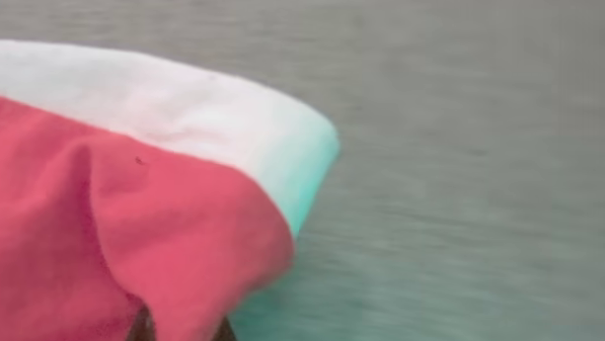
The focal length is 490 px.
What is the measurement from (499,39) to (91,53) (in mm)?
110

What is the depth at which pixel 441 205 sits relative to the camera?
0.127 m

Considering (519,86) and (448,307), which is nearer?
(448,307)

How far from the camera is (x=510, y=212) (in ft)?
0.420

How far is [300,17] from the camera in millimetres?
156

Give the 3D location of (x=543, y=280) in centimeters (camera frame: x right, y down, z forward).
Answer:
(5.2, 2.5, 12.0)

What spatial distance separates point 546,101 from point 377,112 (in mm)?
41

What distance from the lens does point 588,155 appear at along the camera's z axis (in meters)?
0.138

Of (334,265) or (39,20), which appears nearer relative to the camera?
(334,265)

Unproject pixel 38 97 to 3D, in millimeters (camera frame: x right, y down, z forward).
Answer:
(-70, -21, 124)

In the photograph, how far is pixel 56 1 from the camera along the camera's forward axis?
6.22 inches

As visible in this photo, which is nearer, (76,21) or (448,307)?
(448,307)

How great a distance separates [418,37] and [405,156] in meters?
0.039

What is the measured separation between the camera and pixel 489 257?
0.122 metres

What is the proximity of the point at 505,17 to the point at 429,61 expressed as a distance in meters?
0.027

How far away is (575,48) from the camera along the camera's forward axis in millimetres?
156

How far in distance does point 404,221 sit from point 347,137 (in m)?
0.026

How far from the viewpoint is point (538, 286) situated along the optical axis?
0.120 m

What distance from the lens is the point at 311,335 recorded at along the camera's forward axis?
108 millimetres

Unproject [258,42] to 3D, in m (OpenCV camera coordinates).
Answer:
(-0.013, -0.036, 0.151)
